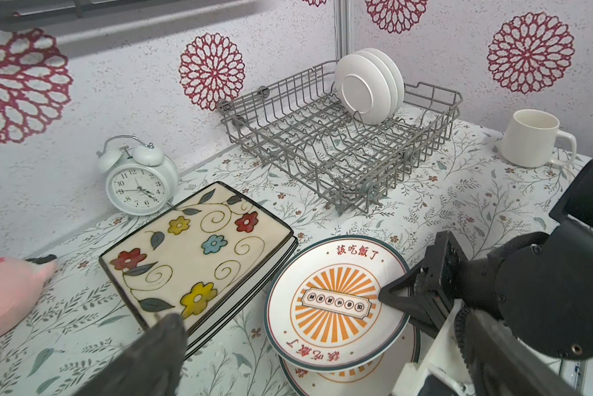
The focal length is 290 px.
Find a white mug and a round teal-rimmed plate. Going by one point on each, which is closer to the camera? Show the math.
White mug: at (529, 138), depth: about 58.9 cm
Round teal-rimmed plate: at (334, 301), depth: about 36.7 cm
Comparison: 36.7 < 58.9
Closer to the camera: round teal-rimmed plate
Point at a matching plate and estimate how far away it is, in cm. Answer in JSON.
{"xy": [343, 387], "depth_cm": 33.5}
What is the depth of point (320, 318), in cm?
35.5
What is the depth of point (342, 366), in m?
0.30
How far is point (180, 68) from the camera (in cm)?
65.0
